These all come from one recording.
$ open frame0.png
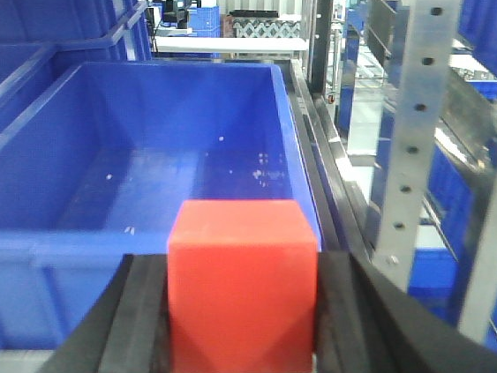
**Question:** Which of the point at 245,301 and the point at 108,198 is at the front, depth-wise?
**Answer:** point at 245,301

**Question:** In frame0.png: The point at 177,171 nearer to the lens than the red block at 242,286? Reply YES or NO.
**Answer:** NO

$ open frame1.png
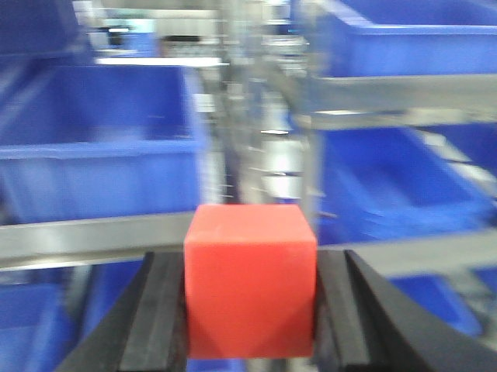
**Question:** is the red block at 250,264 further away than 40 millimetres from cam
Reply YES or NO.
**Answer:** YES

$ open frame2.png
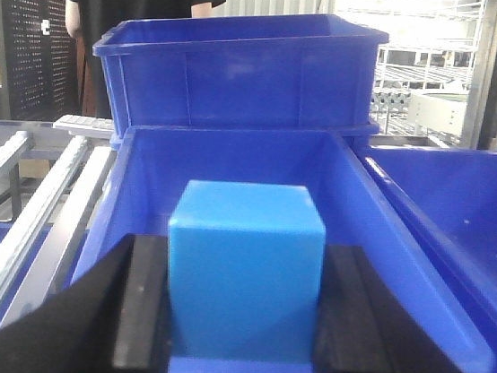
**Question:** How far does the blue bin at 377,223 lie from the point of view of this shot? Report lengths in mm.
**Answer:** 526

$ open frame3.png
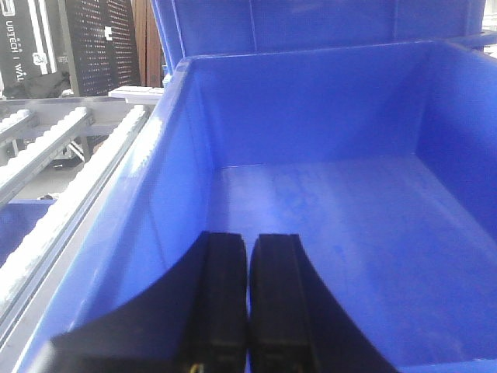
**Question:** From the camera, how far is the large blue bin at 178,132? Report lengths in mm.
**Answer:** 340

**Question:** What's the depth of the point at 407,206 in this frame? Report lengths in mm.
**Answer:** 454

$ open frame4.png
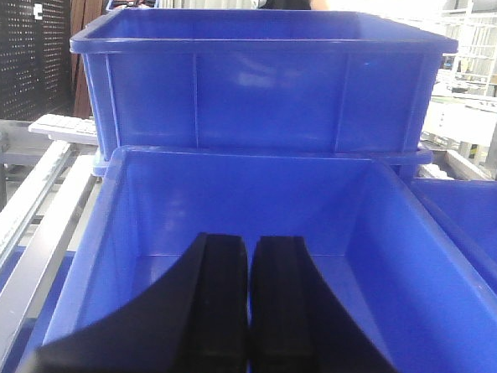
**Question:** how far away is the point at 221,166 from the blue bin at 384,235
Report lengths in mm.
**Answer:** 212

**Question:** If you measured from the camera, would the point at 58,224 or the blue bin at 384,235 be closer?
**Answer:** blue bin at 384,235

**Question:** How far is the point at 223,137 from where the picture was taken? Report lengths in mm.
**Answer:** 530

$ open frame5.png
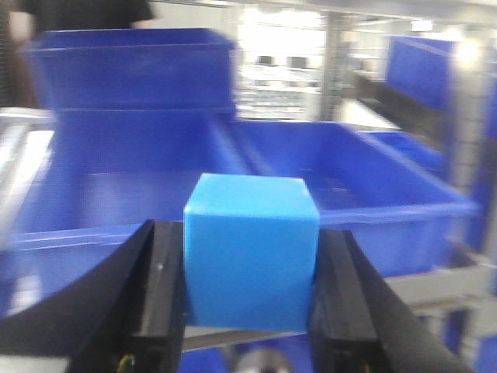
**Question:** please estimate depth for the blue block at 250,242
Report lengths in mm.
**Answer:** 99

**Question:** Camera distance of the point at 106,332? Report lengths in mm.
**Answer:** 69

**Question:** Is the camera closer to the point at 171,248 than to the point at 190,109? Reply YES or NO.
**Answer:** YES

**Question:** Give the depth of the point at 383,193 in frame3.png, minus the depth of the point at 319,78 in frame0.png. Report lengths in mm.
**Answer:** -563

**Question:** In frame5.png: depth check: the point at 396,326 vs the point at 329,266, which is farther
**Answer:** point at 329,266

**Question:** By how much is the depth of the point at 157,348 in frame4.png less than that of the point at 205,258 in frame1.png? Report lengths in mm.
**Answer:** 31

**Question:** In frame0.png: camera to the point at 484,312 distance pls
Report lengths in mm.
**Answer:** 579

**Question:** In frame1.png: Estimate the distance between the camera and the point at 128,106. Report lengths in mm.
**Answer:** 1067

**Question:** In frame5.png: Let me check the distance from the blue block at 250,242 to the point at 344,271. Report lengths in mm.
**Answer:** 24

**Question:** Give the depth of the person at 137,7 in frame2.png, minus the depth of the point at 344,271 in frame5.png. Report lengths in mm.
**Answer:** 1436

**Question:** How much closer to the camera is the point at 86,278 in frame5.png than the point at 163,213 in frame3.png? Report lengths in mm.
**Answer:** 179

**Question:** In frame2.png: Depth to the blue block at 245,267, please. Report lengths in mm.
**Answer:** 100

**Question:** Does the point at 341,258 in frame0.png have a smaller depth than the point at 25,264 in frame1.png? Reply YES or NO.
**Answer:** YES

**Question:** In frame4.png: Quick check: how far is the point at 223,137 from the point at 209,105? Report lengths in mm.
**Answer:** 46

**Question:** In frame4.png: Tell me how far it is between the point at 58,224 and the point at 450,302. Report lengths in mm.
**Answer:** 509

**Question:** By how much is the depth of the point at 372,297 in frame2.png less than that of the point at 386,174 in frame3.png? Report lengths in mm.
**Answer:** 420

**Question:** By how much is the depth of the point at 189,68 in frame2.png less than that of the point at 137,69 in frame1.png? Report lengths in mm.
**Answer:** 346

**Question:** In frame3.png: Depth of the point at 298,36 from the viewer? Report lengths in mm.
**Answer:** 511

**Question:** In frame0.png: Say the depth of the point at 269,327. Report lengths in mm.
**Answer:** 103

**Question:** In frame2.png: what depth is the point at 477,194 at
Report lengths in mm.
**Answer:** 821

